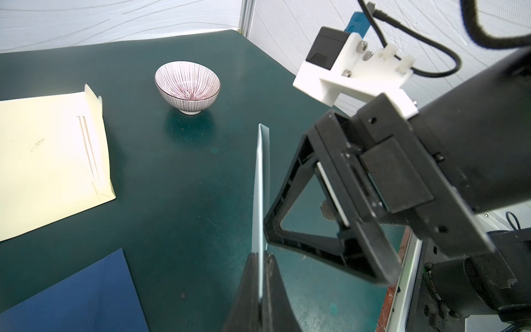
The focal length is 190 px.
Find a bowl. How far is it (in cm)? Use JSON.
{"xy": [189, 85], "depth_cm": 38.0}
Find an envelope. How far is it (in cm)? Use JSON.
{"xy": [54, 151], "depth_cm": 25.9}
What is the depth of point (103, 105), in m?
0.327
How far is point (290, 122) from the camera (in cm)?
43.7
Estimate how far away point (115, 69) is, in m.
0.388
